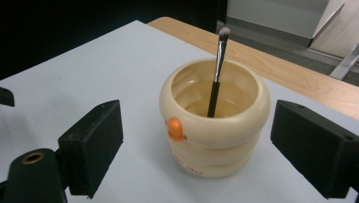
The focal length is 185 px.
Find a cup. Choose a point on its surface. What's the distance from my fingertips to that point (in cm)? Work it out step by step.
Where the fingertips would meet: pixel (193, 112), depth: about 11.2 cm
Cup: pixel (215, 122), depth: about 14.3 cm
Forward = object depth - fingertip depth = 14.3 - 11.2 = 3.1 cm
Right of the fingertips: about 1.9 cm
Down from the fingertips: about 1.0 cm
Distance = sqrt(forward^2 + right^2 + down^2) = sqrt(3.1^2 + 1.9^2 + 1.0^2) = 3.8 cm
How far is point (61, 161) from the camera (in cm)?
6.4
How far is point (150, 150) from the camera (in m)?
0.24
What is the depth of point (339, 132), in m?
0.07
